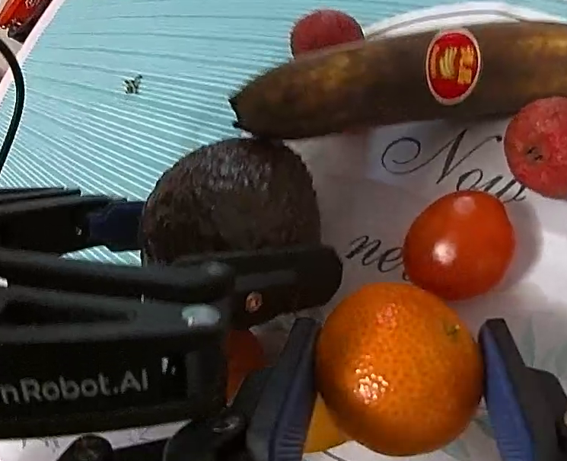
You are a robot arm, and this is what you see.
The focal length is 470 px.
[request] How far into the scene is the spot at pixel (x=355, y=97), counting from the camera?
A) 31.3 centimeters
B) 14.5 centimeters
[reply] B
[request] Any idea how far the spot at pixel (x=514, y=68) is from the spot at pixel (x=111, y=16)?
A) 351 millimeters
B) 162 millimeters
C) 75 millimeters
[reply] A
